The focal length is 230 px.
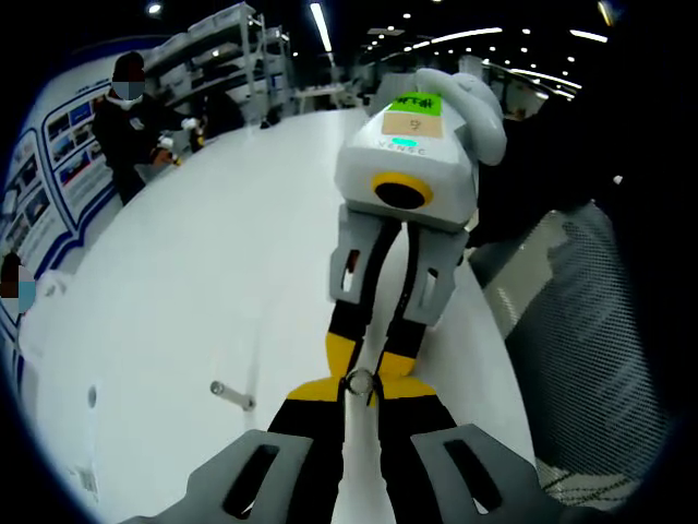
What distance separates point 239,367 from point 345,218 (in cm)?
18.7

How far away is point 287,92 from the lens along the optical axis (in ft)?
7.893

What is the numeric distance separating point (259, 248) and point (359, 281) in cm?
24.2

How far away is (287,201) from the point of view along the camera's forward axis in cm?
42.4

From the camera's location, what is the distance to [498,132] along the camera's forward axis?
7.1cm

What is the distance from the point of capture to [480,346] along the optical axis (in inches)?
8.17

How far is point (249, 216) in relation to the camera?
0.400 metres

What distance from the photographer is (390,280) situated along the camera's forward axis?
27.7 cm

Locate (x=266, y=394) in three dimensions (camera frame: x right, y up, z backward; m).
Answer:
(-0.084, -0.122, -0.187)

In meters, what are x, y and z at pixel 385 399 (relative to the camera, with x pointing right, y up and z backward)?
(0.012, -0.052, -0.080)

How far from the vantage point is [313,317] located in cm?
24.7

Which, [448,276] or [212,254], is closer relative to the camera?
[448,276]

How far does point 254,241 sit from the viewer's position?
0.345 m

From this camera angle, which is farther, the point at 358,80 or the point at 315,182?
the point at 358,80

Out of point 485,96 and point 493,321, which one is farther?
point 493,321

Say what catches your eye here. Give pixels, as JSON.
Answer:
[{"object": "ring", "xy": [359, 382]}]

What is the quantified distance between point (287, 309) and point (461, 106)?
249 mm

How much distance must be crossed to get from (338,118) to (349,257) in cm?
117.6
